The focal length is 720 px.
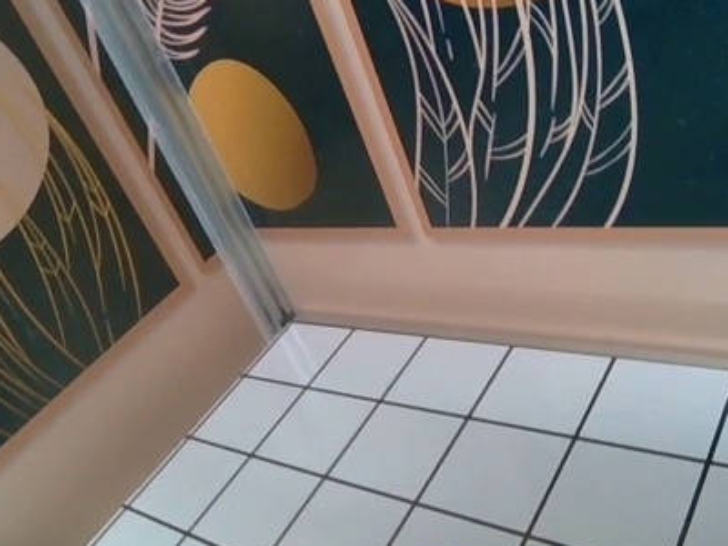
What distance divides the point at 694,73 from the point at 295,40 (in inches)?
13.47

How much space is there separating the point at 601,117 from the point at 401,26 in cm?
17.8

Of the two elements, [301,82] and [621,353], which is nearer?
[621,353]

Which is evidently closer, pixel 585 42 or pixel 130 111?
pixel 585 42

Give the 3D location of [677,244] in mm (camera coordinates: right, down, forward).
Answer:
(252, -22, 592)

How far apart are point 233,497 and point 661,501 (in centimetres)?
37.5

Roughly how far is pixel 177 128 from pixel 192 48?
0.318 feet

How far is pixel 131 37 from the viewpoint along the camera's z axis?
0.767 metres

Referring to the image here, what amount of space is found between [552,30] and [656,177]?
0.137 metres

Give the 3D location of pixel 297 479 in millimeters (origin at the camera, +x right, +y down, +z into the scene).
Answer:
(-62, 193, 658)

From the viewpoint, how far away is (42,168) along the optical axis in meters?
0.714

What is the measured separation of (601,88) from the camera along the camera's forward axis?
0.549 metres

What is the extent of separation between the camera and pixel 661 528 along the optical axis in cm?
49.2

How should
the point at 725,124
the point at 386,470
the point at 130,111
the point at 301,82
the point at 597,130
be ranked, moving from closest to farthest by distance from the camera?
1. the point at 725,124
2. the point at 597,130
3. the point at 386,470
4. the point at 301,82
5. the point at 130,111

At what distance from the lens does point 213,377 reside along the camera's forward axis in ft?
2.837

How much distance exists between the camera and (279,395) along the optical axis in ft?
2.548

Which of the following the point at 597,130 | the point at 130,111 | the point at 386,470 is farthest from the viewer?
the point at 130,111

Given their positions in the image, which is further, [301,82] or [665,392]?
[301,82]

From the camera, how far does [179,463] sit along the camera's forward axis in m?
0.741

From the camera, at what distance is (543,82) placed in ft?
1.872

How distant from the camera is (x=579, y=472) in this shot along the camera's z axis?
0.556 metres

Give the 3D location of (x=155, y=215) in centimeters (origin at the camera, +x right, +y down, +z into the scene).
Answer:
(-23.9, -6.5, 81.8)

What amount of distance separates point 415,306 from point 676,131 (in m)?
0.349
